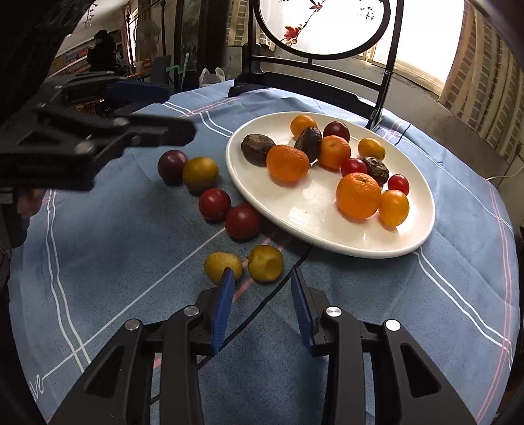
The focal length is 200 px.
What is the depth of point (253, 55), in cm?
38.9
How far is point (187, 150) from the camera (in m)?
0.261
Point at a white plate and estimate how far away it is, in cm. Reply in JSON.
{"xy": [314, 225], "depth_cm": 17.7}
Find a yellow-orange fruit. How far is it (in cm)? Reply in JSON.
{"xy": [199, 171], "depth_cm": 19.0}
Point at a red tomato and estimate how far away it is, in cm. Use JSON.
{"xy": [214, 203], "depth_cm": 17.4}
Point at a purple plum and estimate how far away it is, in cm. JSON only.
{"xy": [172, 161], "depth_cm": 19.9}
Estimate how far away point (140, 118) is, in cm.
8.1
